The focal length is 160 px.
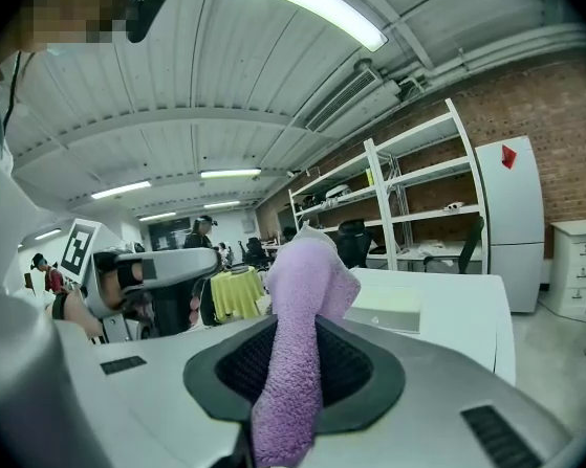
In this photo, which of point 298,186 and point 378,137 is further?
point 298,186

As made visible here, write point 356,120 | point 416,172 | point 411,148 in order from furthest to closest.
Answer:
point 356,120 → point 411,148 → point 416,172

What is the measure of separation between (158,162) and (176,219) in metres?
3.292

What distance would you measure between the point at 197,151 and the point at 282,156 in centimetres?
190.5

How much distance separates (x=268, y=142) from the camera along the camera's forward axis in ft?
9.536

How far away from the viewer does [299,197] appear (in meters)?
3.549

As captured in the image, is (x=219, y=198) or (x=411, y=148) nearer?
(x=411, y=148)

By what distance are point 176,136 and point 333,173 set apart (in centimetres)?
255.0

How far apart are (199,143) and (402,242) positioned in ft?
12.119

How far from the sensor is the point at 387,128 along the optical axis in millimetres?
1913

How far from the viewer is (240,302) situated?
1.752 metres

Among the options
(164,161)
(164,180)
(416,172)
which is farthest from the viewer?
(164,180)

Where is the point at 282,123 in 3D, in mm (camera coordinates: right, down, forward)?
(-164, -1674, 2103)

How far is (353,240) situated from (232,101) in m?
2.292

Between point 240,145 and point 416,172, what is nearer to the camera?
point 416,172

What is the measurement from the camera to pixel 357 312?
429 mm

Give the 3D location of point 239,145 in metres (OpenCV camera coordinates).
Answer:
(-1.032, -1.719, 2.745)

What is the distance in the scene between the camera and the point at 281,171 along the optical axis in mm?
4387

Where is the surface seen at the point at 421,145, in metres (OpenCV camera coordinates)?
(1.618, -1.140, 1.503)

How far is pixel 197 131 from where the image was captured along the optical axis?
2024 mm

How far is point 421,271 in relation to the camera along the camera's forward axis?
1.800 metres

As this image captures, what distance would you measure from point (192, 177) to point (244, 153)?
1.436m

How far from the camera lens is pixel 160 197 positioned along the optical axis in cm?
390.3
